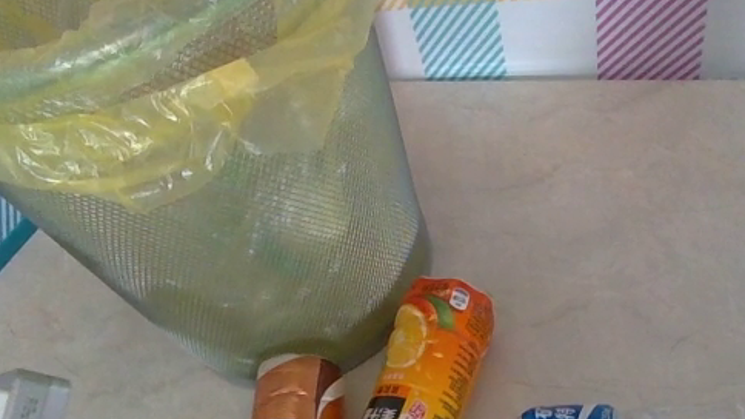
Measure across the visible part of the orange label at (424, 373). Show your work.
Physical size ≈ 5.3 cm
Edges: (386, 360), (470, 390)
Apparent size = √((470 − 386)² + (390 − 360)²) = 89 px
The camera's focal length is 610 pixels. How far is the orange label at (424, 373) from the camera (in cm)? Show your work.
Depth = focal length × physical size ÷ apparent size = 610 × 5.3 ÷ 89 = 36.3 cm
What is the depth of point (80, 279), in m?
0.58
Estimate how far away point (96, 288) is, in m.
0.57
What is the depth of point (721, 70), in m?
0.53
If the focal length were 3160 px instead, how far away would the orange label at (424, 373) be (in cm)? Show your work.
Depth = focal length × physical size ÷ apparent size = 3160 × 5.3 ÷ 89 = 188.2 cm
